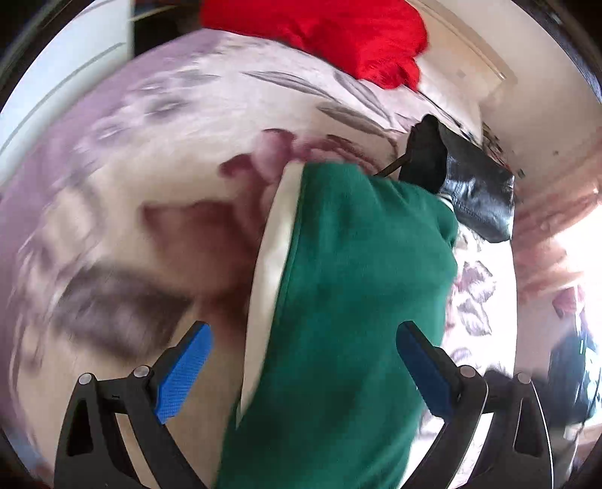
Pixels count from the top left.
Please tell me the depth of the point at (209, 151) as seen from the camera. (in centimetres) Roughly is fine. It's 30 centimetres away.
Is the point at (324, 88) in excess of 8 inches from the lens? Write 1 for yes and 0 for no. 1
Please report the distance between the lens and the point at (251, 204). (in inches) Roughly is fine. It's 12 inches away.
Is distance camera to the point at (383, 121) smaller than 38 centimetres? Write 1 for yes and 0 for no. 0
